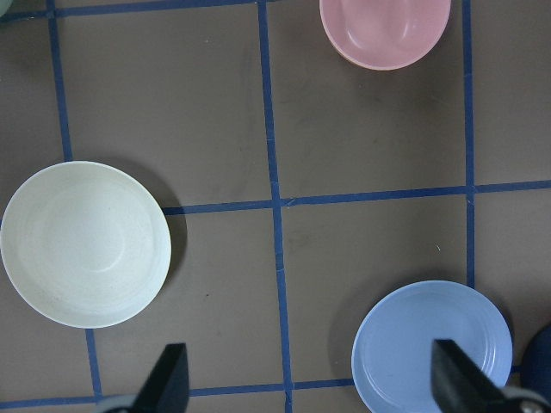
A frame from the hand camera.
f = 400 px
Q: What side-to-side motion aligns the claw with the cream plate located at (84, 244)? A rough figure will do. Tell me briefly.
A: Looks like 250 millimeters left.
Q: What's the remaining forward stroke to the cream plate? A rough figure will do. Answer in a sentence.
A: I'd say 329 millimeters.
